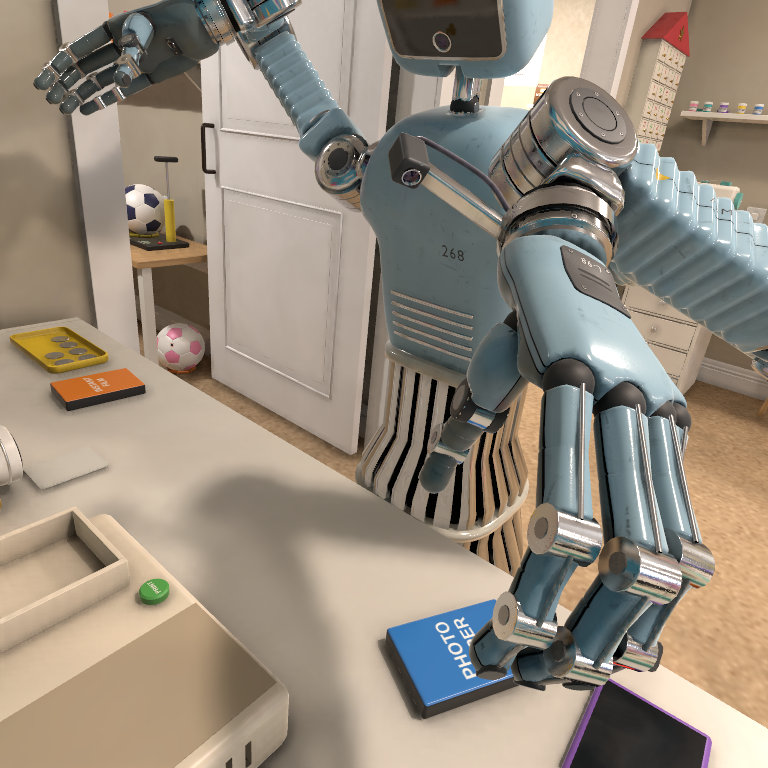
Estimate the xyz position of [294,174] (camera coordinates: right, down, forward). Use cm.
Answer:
(-29.8, -69.8, 182.8)

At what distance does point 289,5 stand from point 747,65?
2919 millimetres

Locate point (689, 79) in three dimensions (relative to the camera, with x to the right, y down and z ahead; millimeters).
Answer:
(1556, -1551, 2795)

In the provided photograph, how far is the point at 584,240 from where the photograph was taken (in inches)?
11.29

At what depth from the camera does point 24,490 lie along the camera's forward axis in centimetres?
50.5

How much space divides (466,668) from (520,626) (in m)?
0.21

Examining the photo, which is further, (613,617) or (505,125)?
(505,125)

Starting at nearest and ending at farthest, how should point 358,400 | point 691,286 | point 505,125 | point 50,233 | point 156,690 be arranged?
point 156,690 < point 691,286 < point 505,125 < point 50,233 < point 358,400

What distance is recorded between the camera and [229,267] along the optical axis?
7.210 ft

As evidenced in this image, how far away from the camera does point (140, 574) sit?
1.210 feet

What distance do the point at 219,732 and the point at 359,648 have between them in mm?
126

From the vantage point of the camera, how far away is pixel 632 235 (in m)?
0.34

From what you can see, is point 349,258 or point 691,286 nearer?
point 691,286

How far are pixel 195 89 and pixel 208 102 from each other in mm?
372

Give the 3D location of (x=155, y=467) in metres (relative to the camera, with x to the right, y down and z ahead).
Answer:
(-0.232, 0.085, 0.558)

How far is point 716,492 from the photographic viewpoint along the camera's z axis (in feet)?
6.72

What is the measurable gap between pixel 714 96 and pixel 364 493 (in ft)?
10.38

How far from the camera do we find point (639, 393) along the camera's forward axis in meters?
0.21

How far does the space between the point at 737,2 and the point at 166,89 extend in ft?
8.82

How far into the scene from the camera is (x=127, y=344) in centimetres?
104.0

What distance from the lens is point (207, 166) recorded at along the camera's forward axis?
6.958ft

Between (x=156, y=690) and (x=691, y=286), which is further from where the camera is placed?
(x=691, y=286)

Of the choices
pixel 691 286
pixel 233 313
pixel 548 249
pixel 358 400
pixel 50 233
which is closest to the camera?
pixel 548 249
